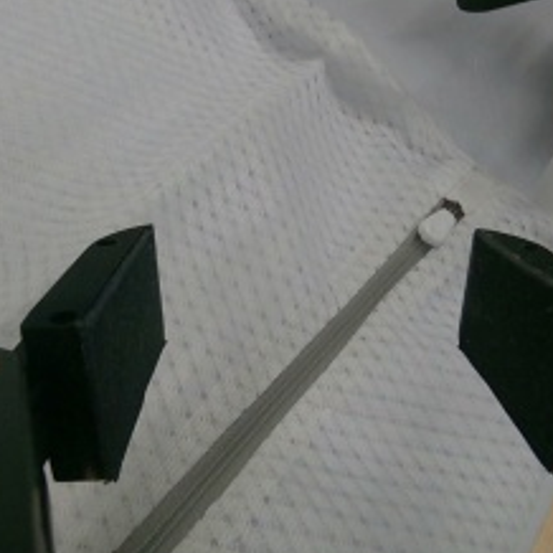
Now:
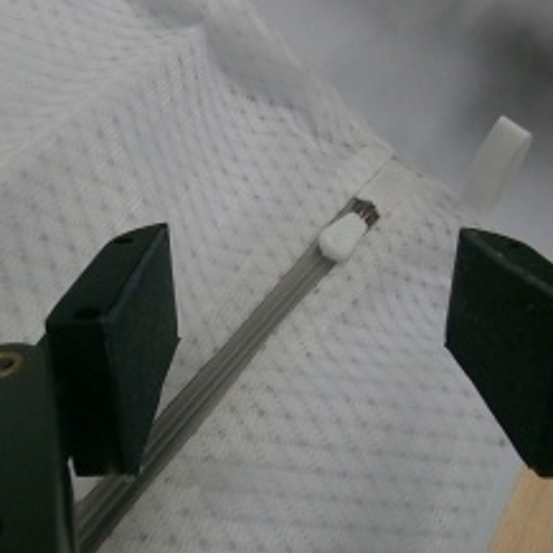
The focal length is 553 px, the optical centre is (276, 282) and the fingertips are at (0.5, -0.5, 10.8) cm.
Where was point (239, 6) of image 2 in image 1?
[354, 44]
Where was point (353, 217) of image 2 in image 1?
[444, 212]
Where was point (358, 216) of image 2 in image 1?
[449, 212]
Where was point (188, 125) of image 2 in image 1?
[313, 136]
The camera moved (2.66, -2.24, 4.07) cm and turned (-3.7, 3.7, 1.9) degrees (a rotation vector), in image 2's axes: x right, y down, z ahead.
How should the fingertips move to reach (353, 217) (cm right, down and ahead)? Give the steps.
In image 1: (444, 212)
Lens distortion: small
Corrected for the turn = (444, 212) rotated by (3.7, -3.7, -1.9) degrees = (404, 172)
Shift in x = 404 - 353 = 51 px
Pixels from centre = 404 - 276 = 128 px
Depth = (focal length × move right - pixels from centre × move ahead) / shift = (553 × 2.66 - 128 × 4.07) / 51 = (1470.98 - 520.96) / 51 = 950.02 / 51 = 18.6 cm
Right of the camera = (x - centre x) × depth / focal length = (353 - 276) × 18.6 / 553 = 2.6 cm
Down from the camera = (y - centre y) × depth / focal length = (217 - 282) × 18.6 / 553 = -2.2 cm
From the fingertips = (right, down, depth) - fingertips = (2.6, -2.2, 18.6) - (0.5, -0.5, 10.8) = (2.1, -1.7, 7.8) cm
Would closing now pinch that exact spot? no
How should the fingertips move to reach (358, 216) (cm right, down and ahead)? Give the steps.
In image 1: (449, 212)
Lens distortion: small
Corrected for the turn = (449, 212) rotated by (3.7, -3.7, -1.9) degrees = (409, 172)
Shift in x = 409 - 358 = 51 px
Pixels from centre = 409 - 276 = 133 px
Depth = (focal length × move right - pixels from centre × move ahead) / shift = (553 × 2.66 - 133 × 4.07) / 51 = (1470.98 - 541.31) / 51 = 929.67 / 51 = 18.2 cm
Right of the camera = (x - centre x) × depth / focal length = (358 - 276) × 18.2 / 553 = 2.7 cm
Down from the camera = (y - centre y) × depth / focal length = (216 - 282) × 18.2 / 553 = -2.2 cm
From the fingertips = (right, down, depth) - fingertips = (2.7, -2.2, 18.2) - (0.5, -0.5, 10.8) = (2.2, -1.7, 7.4) cm
Would closing now pinch that exact spot? no
